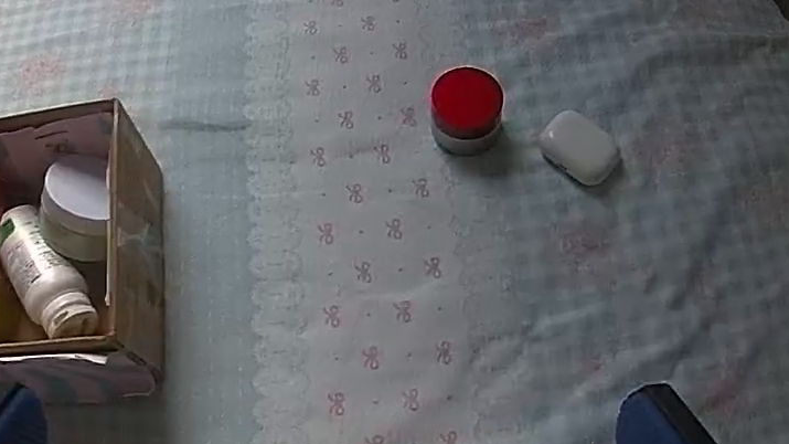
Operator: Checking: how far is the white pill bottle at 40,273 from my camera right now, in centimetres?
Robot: It's 43.9cm away.
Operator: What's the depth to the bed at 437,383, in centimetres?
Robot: 43.2cm from the camera.
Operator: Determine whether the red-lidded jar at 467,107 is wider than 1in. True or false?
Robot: true
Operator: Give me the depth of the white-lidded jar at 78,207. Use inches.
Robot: 17.3in.
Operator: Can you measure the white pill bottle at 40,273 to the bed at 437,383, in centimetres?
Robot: Around 28.0cm, point to point.
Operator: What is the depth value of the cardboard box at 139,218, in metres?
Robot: Close to 0.448m.
